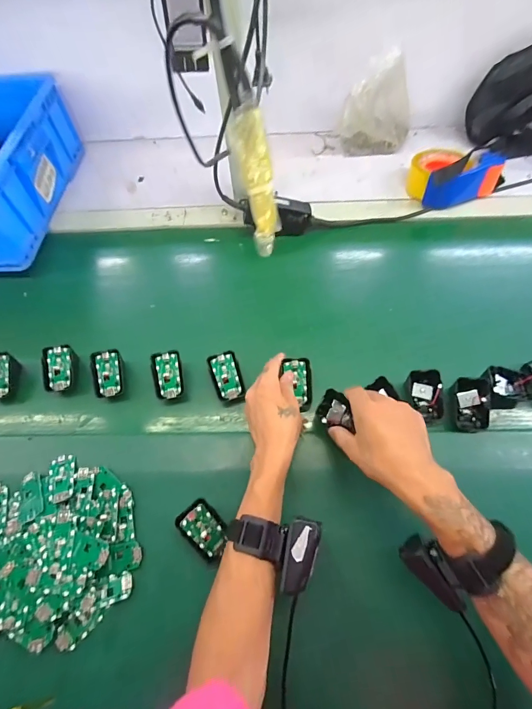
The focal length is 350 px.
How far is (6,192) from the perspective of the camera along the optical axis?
22.84 inches

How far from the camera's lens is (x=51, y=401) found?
1.757ft

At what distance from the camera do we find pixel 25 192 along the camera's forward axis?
626 millimetres

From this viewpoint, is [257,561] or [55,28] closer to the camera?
[257,561]

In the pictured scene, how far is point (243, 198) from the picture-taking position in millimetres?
627

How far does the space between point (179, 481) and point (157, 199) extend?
554 millimetres

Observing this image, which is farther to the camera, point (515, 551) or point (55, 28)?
point (55, 28)

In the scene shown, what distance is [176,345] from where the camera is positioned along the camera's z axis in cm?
68.2

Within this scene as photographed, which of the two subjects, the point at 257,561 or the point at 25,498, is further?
the point at 25,498

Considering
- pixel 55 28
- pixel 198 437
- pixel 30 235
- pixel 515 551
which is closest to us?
pixel 515 551

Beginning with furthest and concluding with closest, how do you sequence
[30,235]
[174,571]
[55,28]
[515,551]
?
[55,28], [30,235], [174,571], [515,551]

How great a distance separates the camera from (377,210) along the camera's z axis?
0.68m

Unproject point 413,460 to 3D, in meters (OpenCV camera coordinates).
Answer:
(0.146, 0.105, 0.347)

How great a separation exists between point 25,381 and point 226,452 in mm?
347

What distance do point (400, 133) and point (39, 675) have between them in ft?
3.35

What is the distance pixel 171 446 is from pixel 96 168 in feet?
2.18

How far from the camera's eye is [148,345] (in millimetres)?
643

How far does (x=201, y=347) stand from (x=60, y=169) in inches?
18.50

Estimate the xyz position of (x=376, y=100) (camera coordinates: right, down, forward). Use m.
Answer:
(0.208, -0.479, 0.662)

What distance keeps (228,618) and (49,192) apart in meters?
0.80

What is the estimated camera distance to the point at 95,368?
1.704ft

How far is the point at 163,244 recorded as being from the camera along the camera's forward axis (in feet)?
2.19

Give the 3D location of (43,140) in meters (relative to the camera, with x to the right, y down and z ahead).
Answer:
(-0.418, -0.403, 0.660)
